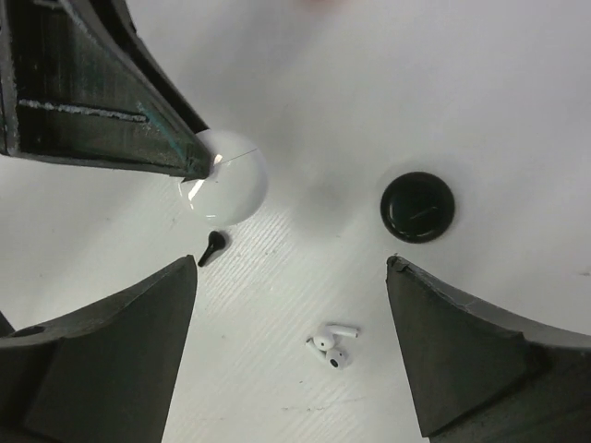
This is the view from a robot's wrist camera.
For the black round disc, the width is 5 centimeters.
From the black round disc seen at (x=417, y=208) to the earbud seen at (x=325, y=341) it is 12 centimeters.
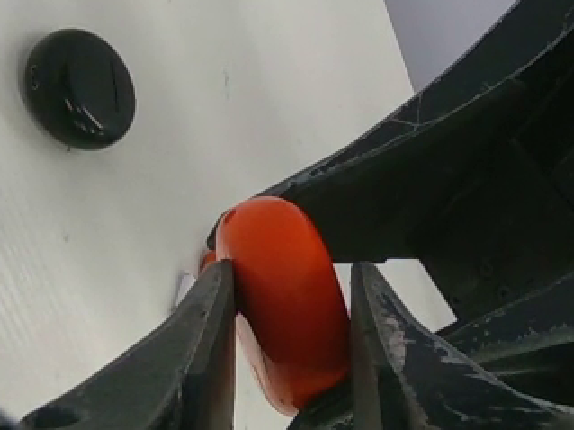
For the glossy black round puck, the width is 4 centimeters.
From the glossy black round puck seen at (x=74, y=85) to the orange rounded plastic charging case seen at (x=295, y=328) it is 17 centimeters.
